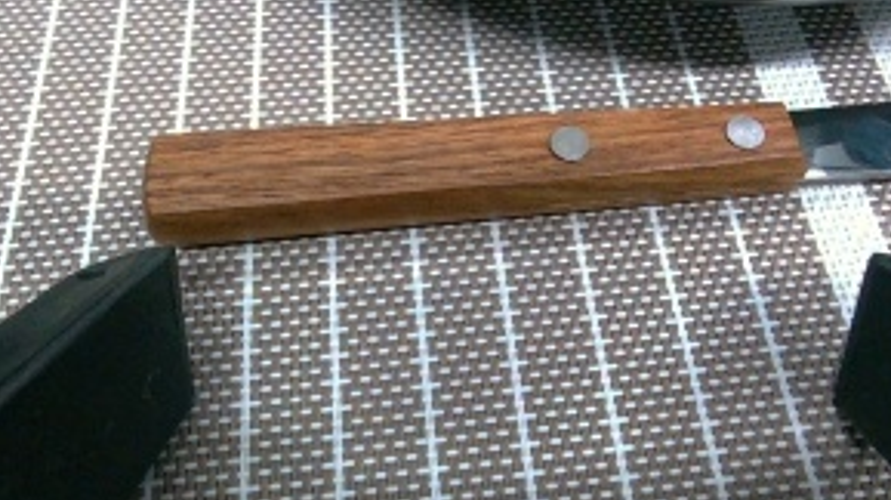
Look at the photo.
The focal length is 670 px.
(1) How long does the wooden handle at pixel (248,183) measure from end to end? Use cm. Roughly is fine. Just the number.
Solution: 10
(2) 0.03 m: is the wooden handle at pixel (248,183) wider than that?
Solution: no
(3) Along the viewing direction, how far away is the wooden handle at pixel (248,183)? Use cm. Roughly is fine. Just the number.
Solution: 9
